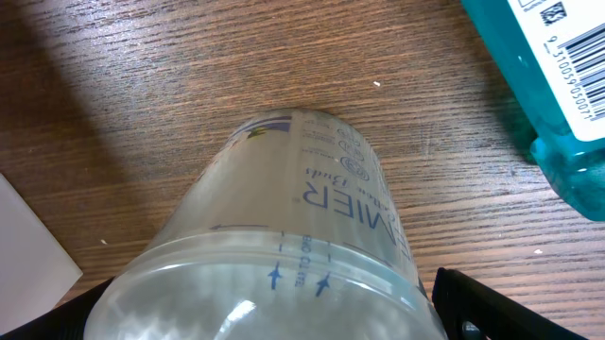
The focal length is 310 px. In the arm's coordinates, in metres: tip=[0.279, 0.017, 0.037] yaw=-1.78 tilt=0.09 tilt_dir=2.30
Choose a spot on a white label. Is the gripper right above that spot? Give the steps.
White label: pixel (561, 24)
Spot straight below the gripper: (305, 194)
Error right in the image ≈ 0.062 m
Error up in the image ≈ 0.071 m
Image right, in the arm's axes = (cos(yaw), sin(yaw)) = (cos(-1.78), sin(-1.78)) = (-0.208, -0.978)
Image up, in the arm's axes = (-sin(yaw), cos(yaw)) = (0.978, -0.208)
Move = error right × image right + error up × image up = 0.062 × (-0.208, -0.978) + 0.071 × (0.978, -0.208) = (0.057, -0.075) m
Target = tip + move = (0.279, 0.017) + (0.057, -0.075) = (0.336, -0.058) m
Distance to move = √(0.057² + (-0.075)²) = 0.094 m
Lined up (within 0.02 m)? 0.094 ≥ 0.02, so no
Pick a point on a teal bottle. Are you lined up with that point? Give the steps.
Teal bottle: pixel (543, 34)
Spot straight below the gripper: (305, 194)
Error right in the image ≈ 0.059 m
Error up in the image ≈ 0.070 m
Image right, in the arm's axes = (cos(yaw), sin(yaw)) = (cos(-1.78), sin(-1.78)) = (-0.208, -0.978)
Image up, in the arm's axes = (-sin(yaw), cos(yaw)) = (0.978, -0.208)
Move = error right × image right + error up × image up = 0.059 × (-0.208, -0.978) + 0.070 × (0.978, -0.208) = (0.056, -0.072) m
Target = tip + move = (0.279, 0.017) + (0.056, -0.072) = (0.335, -0.055) m
Distance to move = √(0.056² + (-0.072)²) = 0.091 m
Lined up (within 0.02 m)? 0.091 ≥ 0.02, so no
